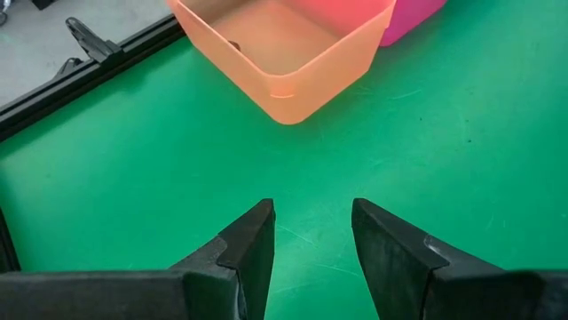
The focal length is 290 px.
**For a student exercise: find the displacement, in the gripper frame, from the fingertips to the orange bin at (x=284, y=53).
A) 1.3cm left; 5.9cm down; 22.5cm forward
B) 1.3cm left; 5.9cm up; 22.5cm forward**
B) 1.3cm left; 5.9cm up; 22.5cm forward

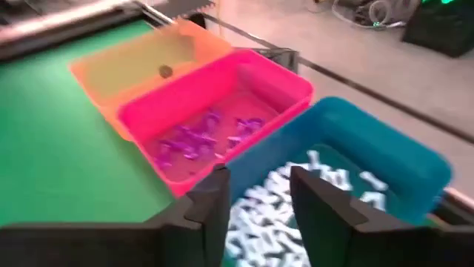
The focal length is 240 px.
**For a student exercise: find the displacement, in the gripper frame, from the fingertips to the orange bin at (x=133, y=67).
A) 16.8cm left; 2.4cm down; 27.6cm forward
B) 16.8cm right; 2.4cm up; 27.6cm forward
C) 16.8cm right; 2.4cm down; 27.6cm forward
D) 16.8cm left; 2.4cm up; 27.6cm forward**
D) 16.8cm left; 2.4cm up; 27.6cm forward

